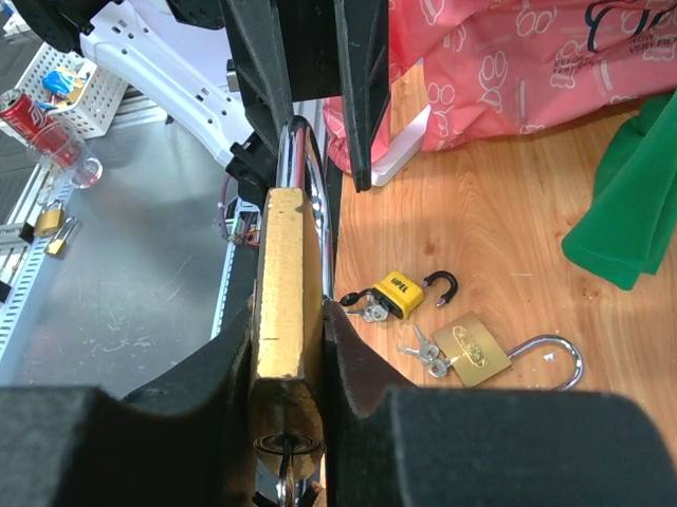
What's the depth of pixel 166,220 in this frame (centimetres)?
=> 68.0 cm
What's the length of the vector from pixel 431,304 to pixel 339,367 (centimetres)?
=> 43.7 cm
Estimate the real-world distance between pixel 291,317 and pixel 630,354. (in centimetres)
=> 45.8 cm
Let me know the depth of pixel 372,287. (in centimetres)
=> 51.3 cm
What's the camera's distance to pixel 630,354 (centimetres)?
=> 43.9 cm
What's the distance from my viewpoint to pixel 431,304 (centimetres)?
=> 51.2 cm
